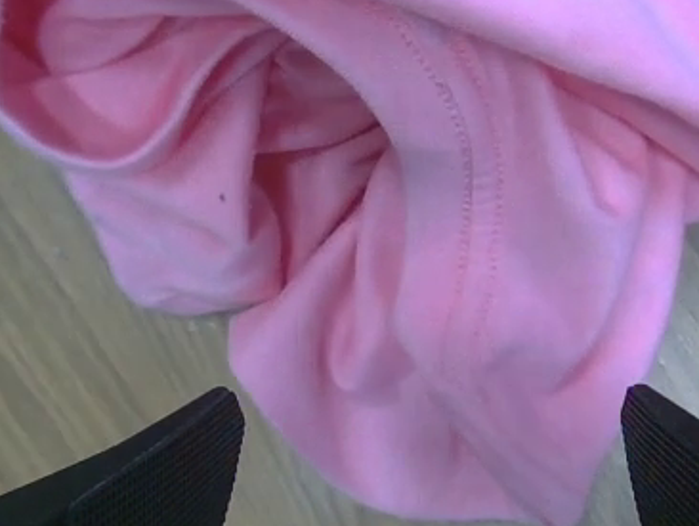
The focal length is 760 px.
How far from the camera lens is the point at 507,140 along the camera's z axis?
155mm

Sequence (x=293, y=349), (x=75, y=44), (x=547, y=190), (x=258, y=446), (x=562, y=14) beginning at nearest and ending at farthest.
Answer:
(x=562, y=14) < (x=547, y=190) < (x=75, y=44) < (x=293, y=349) < (x=258, y=446)

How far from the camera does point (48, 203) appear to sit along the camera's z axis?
0.773ft

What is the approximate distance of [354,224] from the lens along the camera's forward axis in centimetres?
19.5

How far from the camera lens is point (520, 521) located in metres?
0.21

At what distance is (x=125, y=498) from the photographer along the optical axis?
103 millimetres

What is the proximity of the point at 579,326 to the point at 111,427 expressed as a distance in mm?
145

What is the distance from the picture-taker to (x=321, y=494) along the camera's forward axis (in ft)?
0.74

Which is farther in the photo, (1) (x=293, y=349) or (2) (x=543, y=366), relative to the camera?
(1) (x=293, y=349)

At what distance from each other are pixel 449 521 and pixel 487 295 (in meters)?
0.08

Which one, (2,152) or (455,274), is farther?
(2,152)

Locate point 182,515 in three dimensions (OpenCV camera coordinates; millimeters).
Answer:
(-26, 40, 121)

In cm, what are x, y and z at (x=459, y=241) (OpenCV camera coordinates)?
(2.5, -0.5, 17.2)

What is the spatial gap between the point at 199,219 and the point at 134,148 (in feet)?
0.07

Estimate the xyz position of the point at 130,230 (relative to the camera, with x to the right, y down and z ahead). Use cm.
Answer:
(-5.3, -0.8, 19.7)

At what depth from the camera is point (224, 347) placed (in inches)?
8.99

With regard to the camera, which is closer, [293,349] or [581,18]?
[581,18]

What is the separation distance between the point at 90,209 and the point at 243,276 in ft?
0.14

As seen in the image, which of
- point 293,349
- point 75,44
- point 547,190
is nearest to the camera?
point 547,190

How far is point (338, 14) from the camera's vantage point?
0.14 m

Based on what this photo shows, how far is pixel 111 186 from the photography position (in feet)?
0.62

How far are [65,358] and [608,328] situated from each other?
0.523 ft

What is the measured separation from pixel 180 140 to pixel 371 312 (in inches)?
2.39
